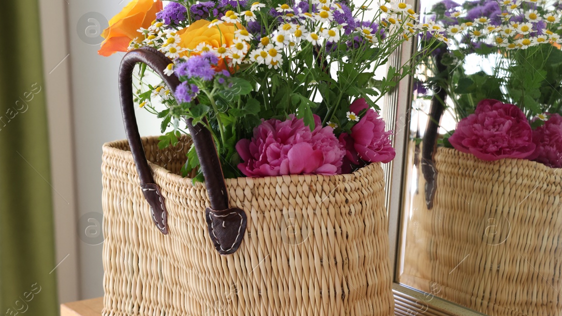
1. Checking: how far is the wicker basket bag at (x=244, y=259) from my camera right now? Reply in plain English.
I'd estimate 1.003 m.
2. What distance is the orange rose at (x=209, y=39) from the camera at? Reply in plain English.
The depth is 0.951 m.
3. For this image, determine the depth of the bouquet of flowers at (x=277, y=66). Reply in plain English.
Looks like 0.982 m.
